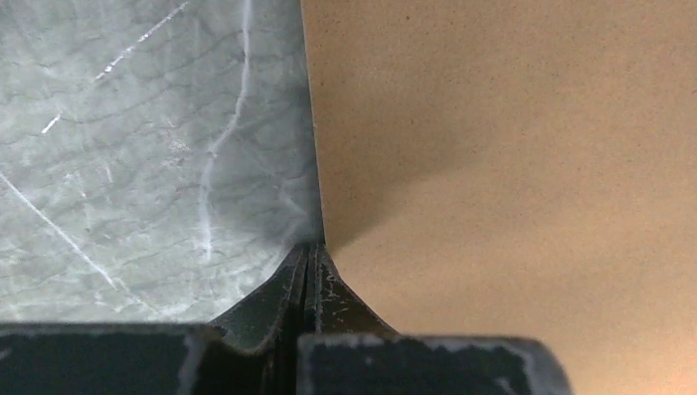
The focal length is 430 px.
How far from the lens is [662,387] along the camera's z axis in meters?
0.253

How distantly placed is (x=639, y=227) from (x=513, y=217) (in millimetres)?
52

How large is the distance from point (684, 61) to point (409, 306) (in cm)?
11.8

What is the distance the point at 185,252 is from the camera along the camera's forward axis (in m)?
0.140

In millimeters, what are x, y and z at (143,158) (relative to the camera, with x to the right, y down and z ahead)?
(-57, -11, 116)

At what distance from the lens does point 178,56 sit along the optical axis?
101 millimetres

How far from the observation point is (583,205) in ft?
0.492

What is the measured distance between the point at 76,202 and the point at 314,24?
0.084 meters

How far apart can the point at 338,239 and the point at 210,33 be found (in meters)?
0.075

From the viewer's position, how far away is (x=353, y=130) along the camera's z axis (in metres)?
0.121

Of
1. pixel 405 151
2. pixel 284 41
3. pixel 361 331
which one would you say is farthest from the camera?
pixel 405 151

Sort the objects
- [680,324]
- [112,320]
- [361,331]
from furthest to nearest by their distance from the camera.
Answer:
[680,324]
[112,320]
[361,331]

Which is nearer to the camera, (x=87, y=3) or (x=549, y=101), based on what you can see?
(x=87, y=3)

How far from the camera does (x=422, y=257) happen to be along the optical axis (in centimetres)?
15.5

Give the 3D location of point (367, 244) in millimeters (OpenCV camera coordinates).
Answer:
(6, 16, 148)

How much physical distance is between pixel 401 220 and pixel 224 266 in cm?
6.3

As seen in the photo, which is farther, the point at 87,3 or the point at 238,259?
the point at 238,259

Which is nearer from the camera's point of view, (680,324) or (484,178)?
(484,178)

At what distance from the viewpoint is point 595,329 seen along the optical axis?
20.1cm

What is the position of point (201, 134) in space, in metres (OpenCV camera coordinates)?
(-0.040, -0.017, 0.115)

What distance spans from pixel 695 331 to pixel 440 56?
20.7 cm

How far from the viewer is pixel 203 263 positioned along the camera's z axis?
14.4 centimetres

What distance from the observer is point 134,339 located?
0.033m
